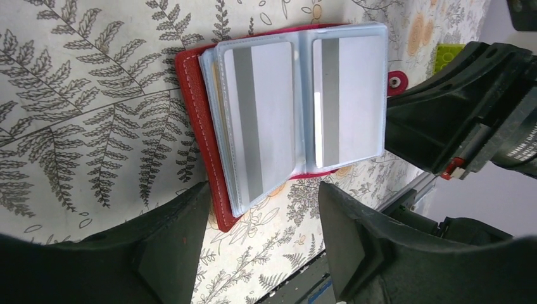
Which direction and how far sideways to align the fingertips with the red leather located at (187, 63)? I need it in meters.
left by 0.035
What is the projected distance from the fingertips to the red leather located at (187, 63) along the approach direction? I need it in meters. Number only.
0.028
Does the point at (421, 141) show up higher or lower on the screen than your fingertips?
higher
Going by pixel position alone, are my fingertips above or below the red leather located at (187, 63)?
below
